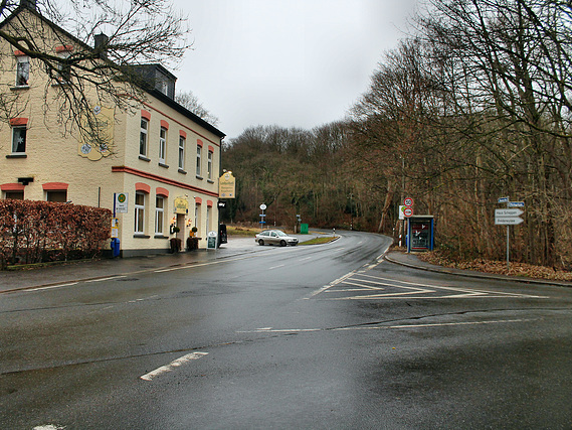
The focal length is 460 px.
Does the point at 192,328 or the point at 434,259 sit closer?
the point at 192,328

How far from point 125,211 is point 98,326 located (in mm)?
12856

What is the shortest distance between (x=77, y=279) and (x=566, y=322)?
11764mm

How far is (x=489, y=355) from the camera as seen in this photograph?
571 cm

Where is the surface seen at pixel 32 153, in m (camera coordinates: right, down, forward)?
(-12.40, -3.00, 22.07)

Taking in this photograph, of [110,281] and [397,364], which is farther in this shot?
[110,281]

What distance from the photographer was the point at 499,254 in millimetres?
20219

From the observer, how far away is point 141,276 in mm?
14215

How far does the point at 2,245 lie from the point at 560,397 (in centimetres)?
1572

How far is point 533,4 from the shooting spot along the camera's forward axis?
1514 centimetres

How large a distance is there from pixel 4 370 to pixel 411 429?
411 cm

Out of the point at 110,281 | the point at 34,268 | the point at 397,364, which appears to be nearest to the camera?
the point at 397,364

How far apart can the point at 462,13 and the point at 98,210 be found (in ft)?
53.5

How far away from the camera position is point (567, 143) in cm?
1739

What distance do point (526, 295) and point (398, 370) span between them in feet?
28.1

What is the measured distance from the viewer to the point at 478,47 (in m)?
16.4

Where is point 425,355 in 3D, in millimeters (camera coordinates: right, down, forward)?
(1713, 1729, 5675)

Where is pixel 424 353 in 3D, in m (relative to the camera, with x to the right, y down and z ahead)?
(1.73, 1.73, 5.77)

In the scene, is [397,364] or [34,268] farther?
[34,268]

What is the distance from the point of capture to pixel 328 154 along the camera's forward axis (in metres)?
79.2

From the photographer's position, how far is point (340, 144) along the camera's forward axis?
75.3 m

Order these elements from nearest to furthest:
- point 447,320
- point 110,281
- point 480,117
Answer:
point 447,320, point 110,281, point 480,117

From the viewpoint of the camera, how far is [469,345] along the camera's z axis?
621 centimetres
